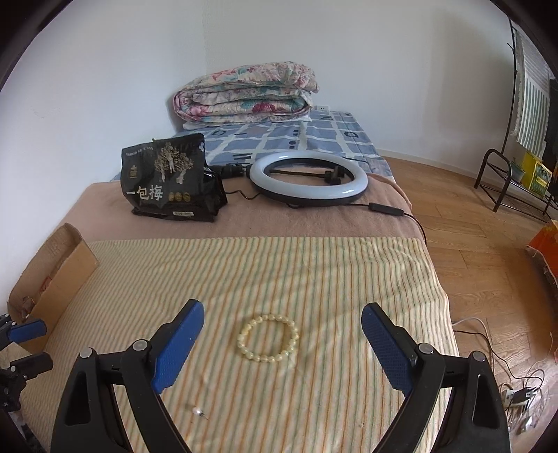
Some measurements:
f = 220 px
[request] What's the range from the camera to pixel (217,338)? (Unit: inches) Digits only.
[reply] 8.3
[request] What's the range from the camera to pixel (412,155)? (Unit: inches) Digits only.
[reply] 53.2
[request] What's the range from the camera to pixel (385,151)? (Unit: inches) Digits only.
[reply] 54.8
